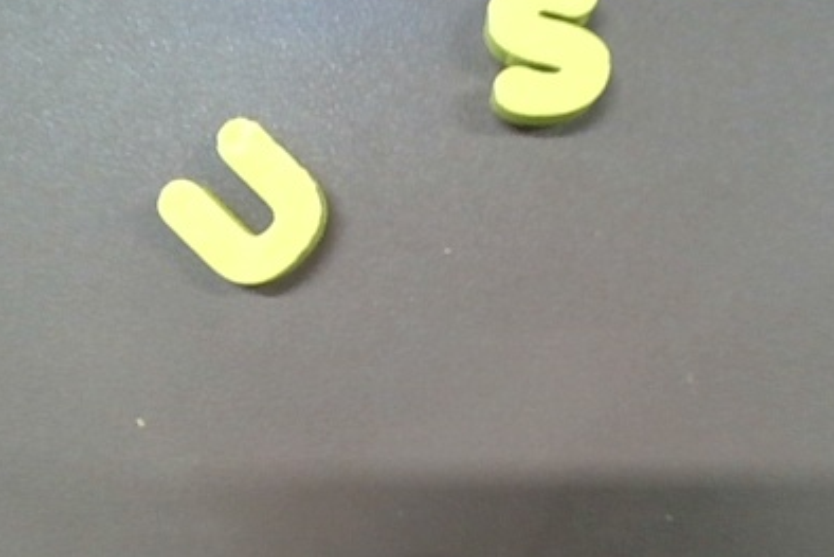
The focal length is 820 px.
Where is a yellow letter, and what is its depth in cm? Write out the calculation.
Position in the image: (557, 73)
Opposite edges: (490, 50), (600, 39)
Span in pixels = sqrt((600 - 490)**2 + (50 - 39)**2) = 111 px
True span ~ 1.8 cm
Distance from the camera = focal length * true span / span in pixels = 820 * 1.8 / 111 = 13.3 cm
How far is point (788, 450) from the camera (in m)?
0.152
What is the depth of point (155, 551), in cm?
15.3
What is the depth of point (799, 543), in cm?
15.3
